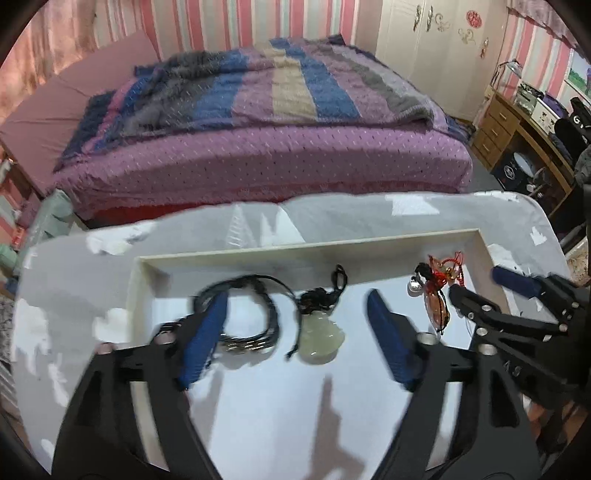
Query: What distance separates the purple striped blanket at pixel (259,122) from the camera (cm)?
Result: 75.0
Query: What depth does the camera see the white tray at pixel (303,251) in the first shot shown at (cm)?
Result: 16.9
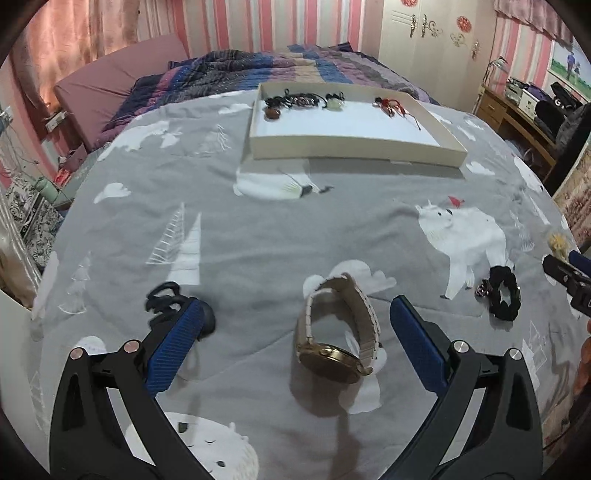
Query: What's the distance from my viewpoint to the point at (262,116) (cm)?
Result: 34.5
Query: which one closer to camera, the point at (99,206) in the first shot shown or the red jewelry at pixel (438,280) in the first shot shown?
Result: red jewelry at pixel (438,280) in the first shot shown
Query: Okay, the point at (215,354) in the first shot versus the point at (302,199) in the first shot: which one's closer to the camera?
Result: point at (215,354) in the first shot
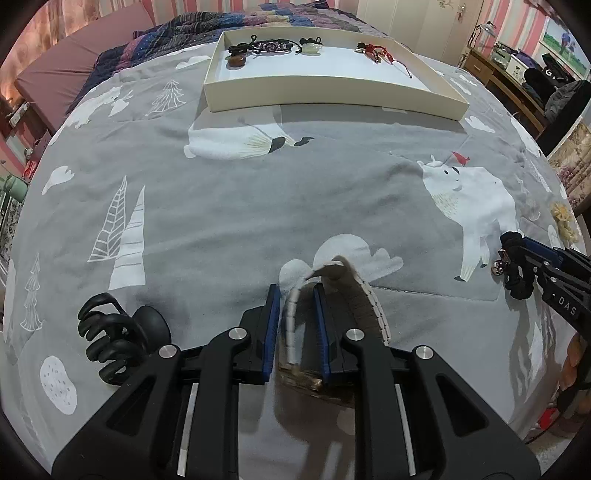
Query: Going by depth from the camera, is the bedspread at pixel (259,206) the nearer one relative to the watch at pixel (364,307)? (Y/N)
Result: N
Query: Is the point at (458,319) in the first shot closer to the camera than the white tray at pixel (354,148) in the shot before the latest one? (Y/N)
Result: Y
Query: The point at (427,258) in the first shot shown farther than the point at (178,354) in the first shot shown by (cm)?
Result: 12.3
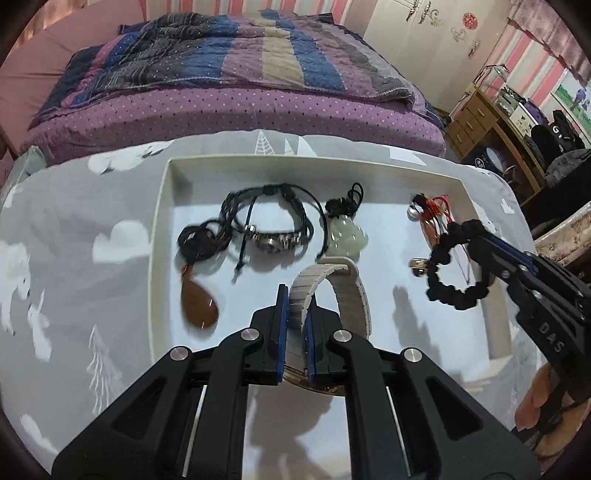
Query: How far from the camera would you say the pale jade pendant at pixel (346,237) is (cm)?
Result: 18.1
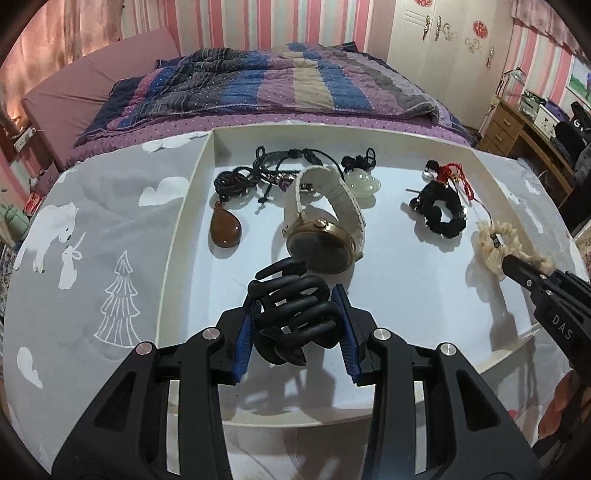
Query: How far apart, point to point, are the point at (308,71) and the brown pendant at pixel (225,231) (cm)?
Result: 133.0
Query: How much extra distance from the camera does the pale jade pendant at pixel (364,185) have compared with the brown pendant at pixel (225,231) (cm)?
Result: 3.1
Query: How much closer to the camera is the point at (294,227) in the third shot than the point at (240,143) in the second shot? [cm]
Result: 15.3
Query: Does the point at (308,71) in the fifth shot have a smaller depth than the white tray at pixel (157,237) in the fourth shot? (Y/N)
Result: N
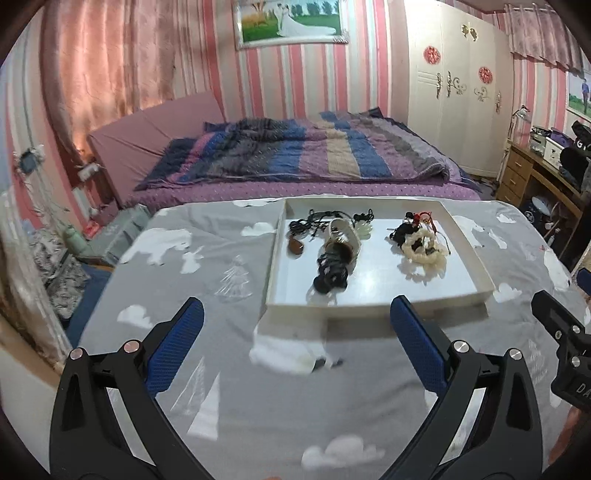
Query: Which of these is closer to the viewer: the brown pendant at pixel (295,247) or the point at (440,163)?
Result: brown pendant at pixel (295,247)
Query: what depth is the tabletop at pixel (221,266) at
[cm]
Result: 34.8
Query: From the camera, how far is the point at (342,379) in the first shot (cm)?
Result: 14.4
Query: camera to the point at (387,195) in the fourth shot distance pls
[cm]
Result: 22.1
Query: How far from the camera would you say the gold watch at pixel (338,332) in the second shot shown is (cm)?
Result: 15.9
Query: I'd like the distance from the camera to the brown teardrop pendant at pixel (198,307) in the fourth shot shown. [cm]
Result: 13.5
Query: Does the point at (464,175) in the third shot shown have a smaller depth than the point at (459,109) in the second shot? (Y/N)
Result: Y
